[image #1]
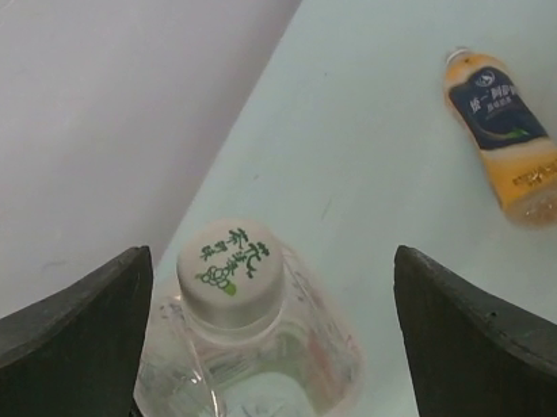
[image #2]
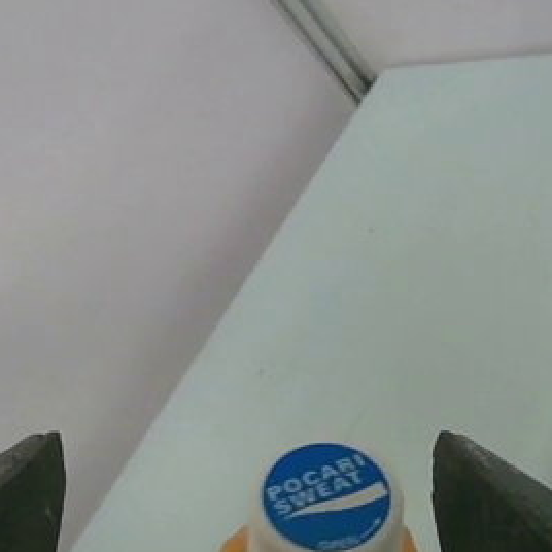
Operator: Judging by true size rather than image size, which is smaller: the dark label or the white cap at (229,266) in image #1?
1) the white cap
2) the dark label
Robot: 1
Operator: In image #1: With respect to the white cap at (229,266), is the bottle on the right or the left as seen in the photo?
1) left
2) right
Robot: 2
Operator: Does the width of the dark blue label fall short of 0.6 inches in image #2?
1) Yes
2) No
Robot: 2
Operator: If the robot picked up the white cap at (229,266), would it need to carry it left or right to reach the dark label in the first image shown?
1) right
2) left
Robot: 1
